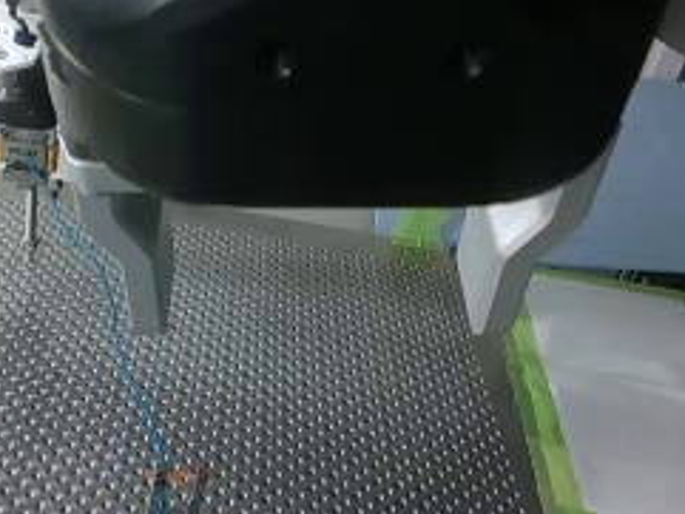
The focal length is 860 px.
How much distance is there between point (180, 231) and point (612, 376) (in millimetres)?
531

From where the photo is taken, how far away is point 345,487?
0.76m

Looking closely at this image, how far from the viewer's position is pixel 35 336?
2.708 ft

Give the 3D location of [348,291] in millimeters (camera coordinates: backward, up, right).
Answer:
(-1027, -40, 7)

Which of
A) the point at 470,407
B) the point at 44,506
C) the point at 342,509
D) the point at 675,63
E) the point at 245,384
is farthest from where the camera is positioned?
the point at 675,63

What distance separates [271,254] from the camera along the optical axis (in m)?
1.06

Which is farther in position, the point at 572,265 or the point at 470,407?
the point at 572,265

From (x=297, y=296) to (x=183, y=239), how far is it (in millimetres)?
163

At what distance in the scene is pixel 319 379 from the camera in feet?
2.87

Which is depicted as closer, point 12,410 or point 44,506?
point 44,506

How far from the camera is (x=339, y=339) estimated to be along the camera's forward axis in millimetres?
938

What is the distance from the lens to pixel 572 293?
45.20 inches

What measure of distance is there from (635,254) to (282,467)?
674mm

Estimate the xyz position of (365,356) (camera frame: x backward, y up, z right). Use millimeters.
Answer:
(-926, -106, 24)

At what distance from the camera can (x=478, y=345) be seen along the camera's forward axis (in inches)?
39.13

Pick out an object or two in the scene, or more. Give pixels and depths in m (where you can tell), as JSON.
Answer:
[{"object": "blue cable", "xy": [117, 345]}, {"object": "clip", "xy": [174, 475], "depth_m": 0.524}]

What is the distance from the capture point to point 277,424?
2.629ft

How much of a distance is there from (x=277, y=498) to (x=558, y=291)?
1.845 feet
